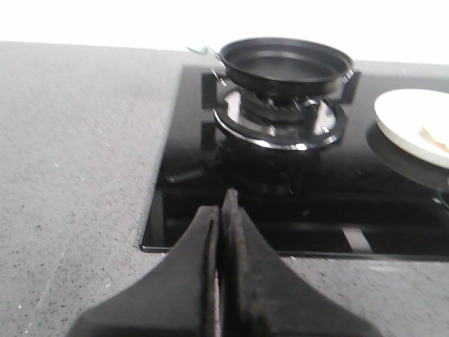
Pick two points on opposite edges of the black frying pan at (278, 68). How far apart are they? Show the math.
Real span ≈ 14.6 cm
Opposite edges: (226, 68), (350, 68)
Span in the image = 350 − 226 = 124 px
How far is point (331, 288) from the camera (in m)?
0.263
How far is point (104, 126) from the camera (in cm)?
44.1
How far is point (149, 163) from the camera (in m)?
0.381
